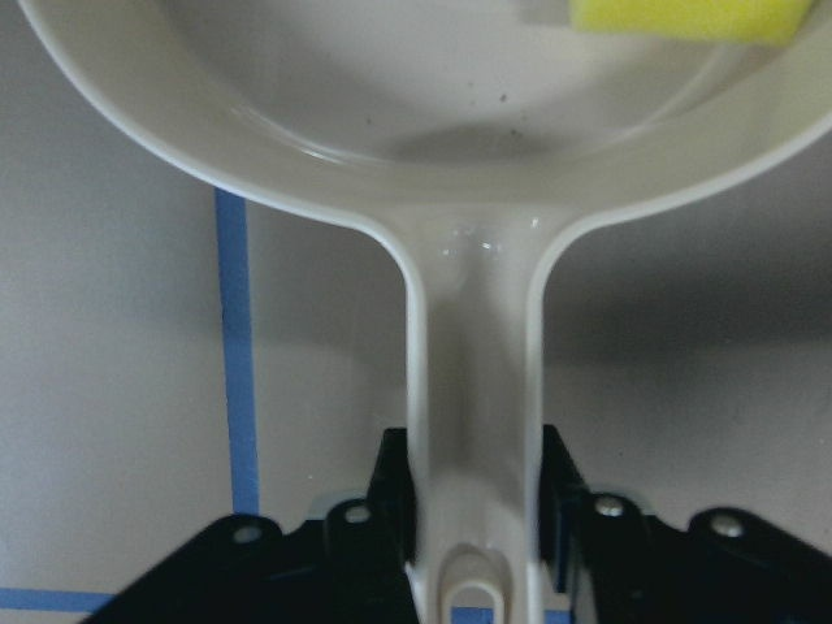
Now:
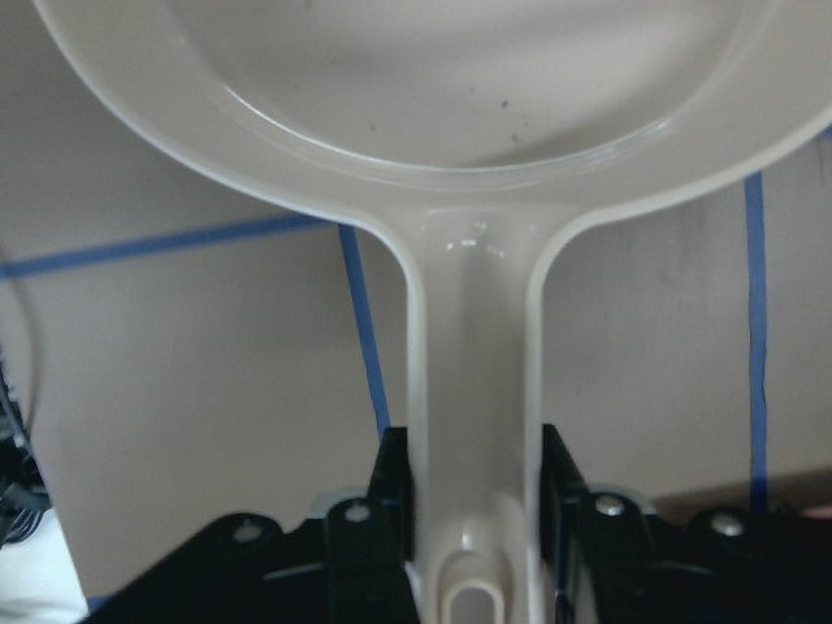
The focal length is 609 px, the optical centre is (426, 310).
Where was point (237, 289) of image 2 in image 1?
out of view
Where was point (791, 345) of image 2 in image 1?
out of view
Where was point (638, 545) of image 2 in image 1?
on the gripper
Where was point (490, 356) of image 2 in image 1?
moved
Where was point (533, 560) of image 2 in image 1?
moved
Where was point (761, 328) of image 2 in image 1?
out of view
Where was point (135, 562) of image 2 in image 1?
out of view
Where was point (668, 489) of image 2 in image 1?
out of view
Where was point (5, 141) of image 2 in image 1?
out of view
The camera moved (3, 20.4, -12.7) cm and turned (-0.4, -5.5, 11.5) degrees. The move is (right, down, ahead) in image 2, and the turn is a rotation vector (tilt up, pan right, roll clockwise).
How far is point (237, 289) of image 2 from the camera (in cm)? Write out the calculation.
In image 1: out of view, so can't triangulate
Depth by eye ≈ 39.1 cm
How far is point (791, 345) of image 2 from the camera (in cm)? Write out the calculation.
In image 1: out of view, so can't triangulate
Depth by eye ≈ 38.9 cm
